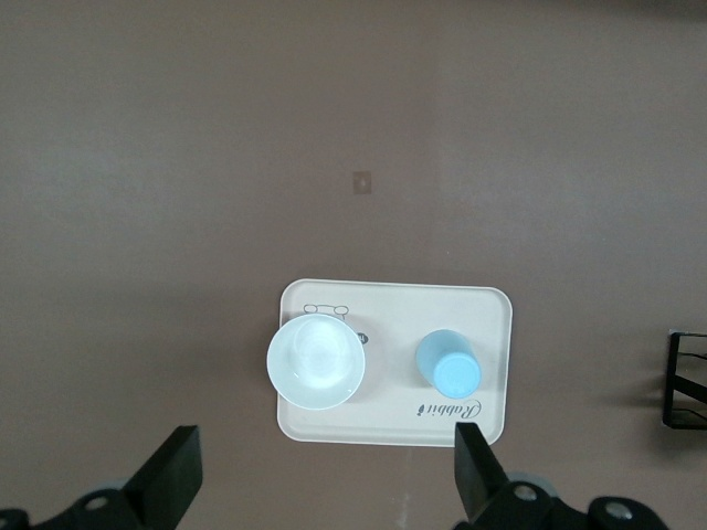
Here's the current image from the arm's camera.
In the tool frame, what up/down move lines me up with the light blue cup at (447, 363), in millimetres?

It's 75 mm down.

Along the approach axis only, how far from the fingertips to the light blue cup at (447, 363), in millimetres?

I'd say 324 mm.

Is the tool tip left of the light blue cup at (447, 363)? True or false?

True

